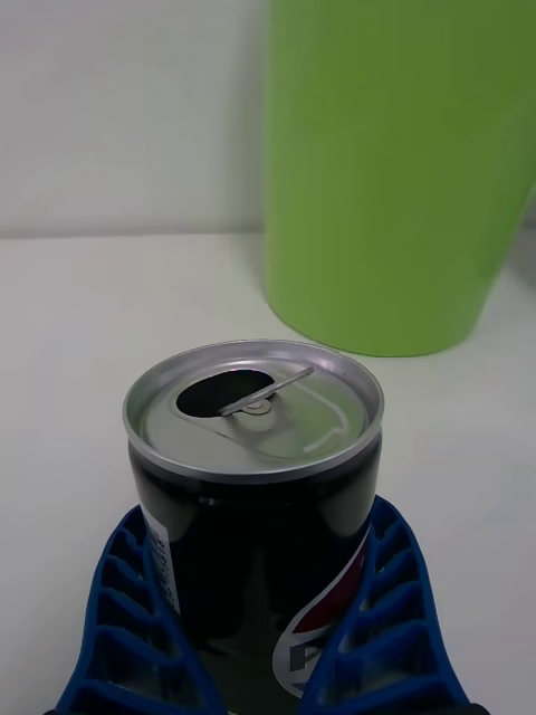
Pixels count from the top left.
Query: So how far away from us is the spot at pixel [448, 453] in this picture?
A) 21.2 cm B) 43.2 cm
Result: A)
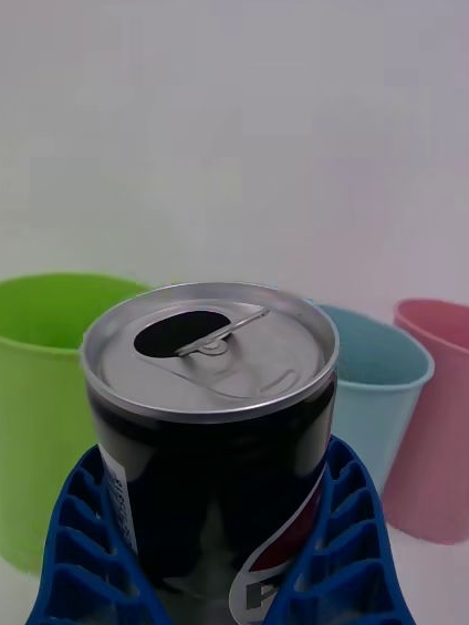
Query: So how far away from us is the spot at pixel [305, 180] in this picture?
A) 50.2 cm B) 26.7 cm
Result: A)
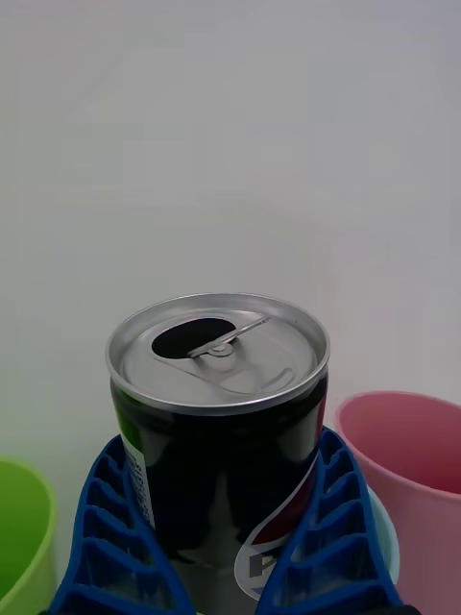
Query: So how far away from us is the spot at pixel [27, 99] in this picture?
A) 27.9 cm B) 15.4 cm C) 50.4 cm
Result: A)
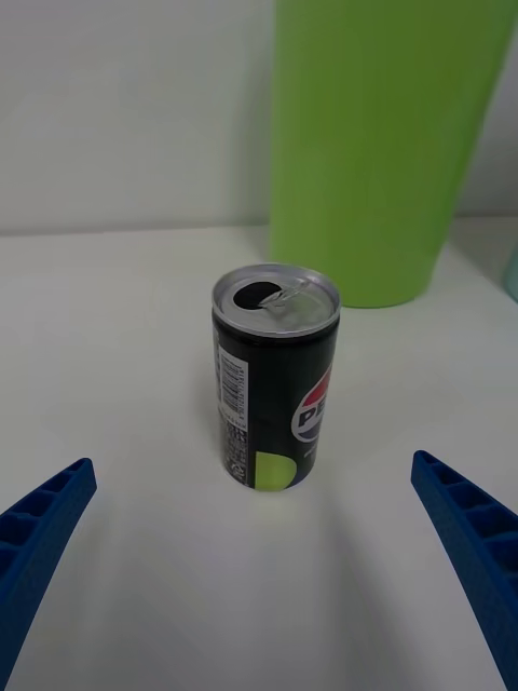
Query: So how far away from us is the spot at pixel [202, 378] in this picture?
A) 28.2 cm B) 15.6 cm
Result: A)
